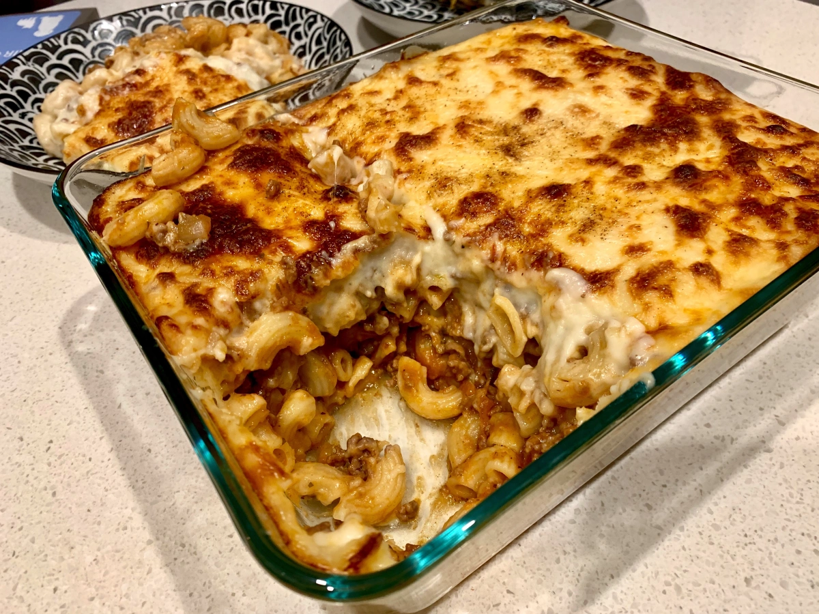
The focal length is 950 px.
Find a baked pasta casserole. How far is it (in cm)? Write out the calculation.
Location: (161, 80)
Edge pixels: (36, 129), (286, 41)
Span in the image = sqrt((286 - 36)^2 + (129 - 41)^2) = 265 px
Real span: about 16.5 cm
Distance = focal length * real span / span in the image = 950 * 16.5 / 265 = 59.2 cm
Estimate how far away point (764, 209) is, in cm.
40.4
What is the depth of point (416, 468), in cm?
45.3
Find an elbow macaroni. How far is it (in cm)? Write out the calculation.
Location: (142, 217)
Edge pixels: (105, 241), (181, 195)
Span in the image = sqrt((181 - 105)^2 + (241 - 195)^2) = 89 px
Real span: about 3.9 cm
Distance = focal length * real span / span in the image = 950 * 3.9 / 89 = 41.6 cm
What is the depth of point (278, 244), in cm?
42.2
